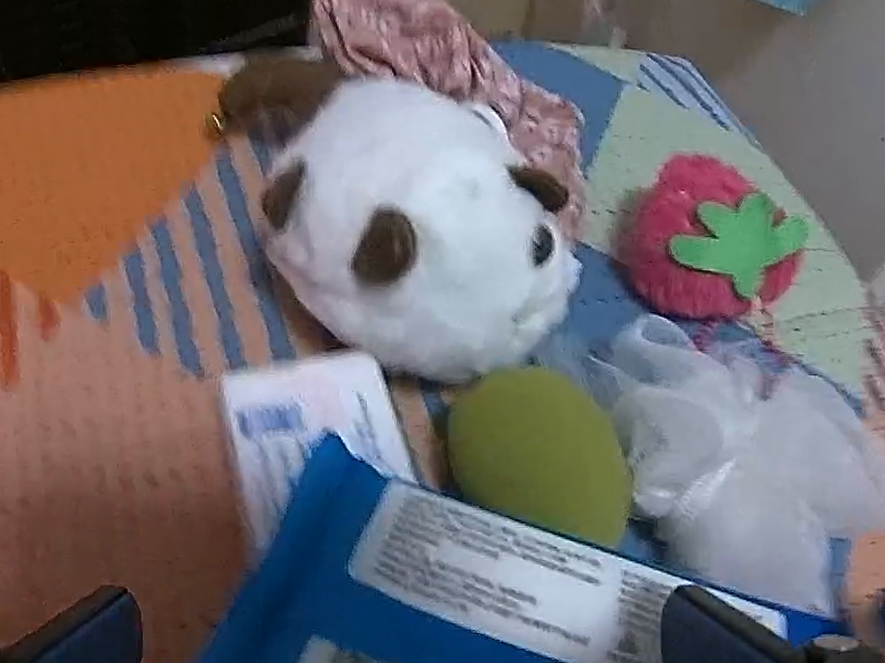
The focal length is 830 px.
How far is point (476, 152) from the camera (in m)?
0.186
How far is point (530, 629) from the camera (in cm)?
14.8
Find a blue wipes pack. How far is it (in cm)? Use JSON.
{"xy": [473, 661], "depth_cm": 14.1}
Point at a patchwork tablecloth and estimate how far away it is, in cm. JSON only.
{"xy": [52, 428], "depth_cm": 21.0}
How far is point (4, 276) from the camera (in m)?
0.235
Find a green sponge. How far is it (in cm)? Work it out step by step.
Location: (539, 462)
Edges: (445, 415), (632, 477)
Apparent size = sqrt((632 - 445)**2 + (477 - 415)**2) = 197 px
Physical size ~ 4.7 cm
Distance from the camera = focal length * physical size / apparent size = 830 * 4.7 / 197 = 19.8 cm
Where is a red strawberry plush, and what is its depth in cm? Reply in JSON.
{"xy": [706, 251], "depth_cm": 23.8}
